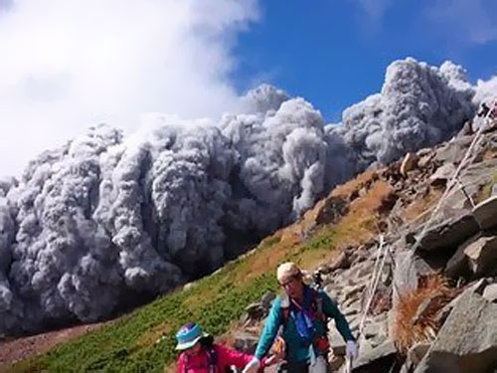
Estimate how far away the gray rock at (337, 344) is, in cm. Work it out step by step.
Opposite edges: (334, 329), (338, 355)
True size ~ 35.8 cm
Size in pixels = sqrt((338 - 334)**2 + (355 - 329)**2) = 26 px
Focal length ~ 840 px
Distance from the camera = focal length * true size / size in pixels = 840 * 35.8 / 26 = 1156.6 cm
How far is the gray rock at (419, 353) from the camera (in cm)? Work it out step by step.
Opposite edges: (429, 342), (413, 363)
True size ~ 28.2 cm
Size in pixels = sqrt((429 - 413)**2 + (363 - 342)**2) = 26 px
Distance from the camera = focal length * true size / size in pixels = 840 * 28.2 / 26 = 911.1 cm
